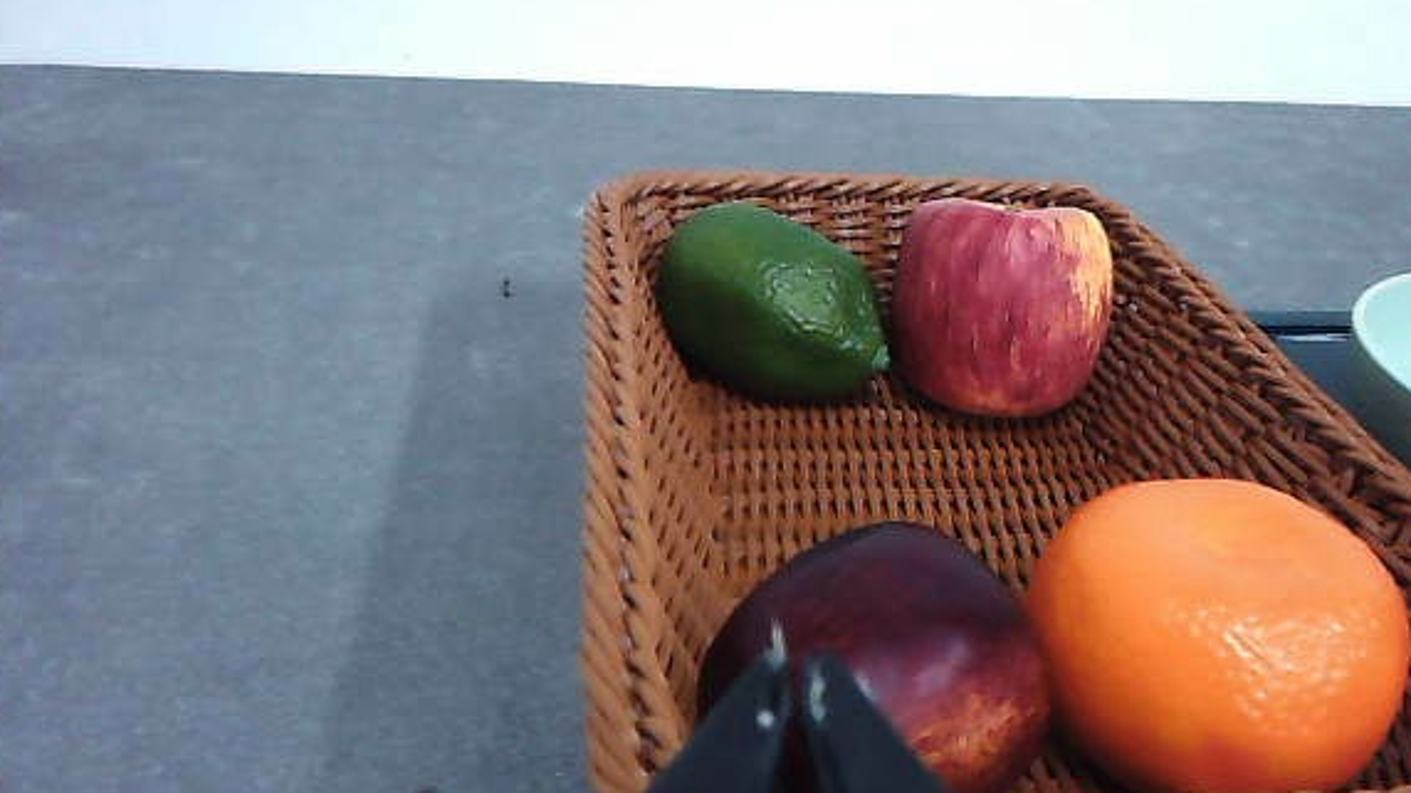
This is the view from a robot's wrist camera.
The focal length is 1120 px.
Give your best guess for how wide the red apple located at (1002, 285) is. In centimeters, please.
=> Roughly 6.7 cm.
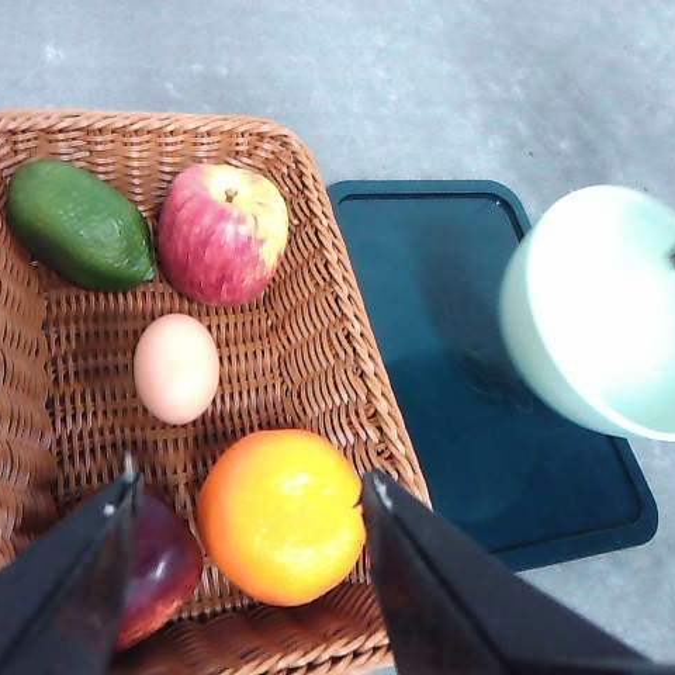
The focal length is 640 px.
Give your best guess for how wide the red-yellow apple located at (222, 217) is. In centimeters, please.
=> Roughly 6.7 cm.
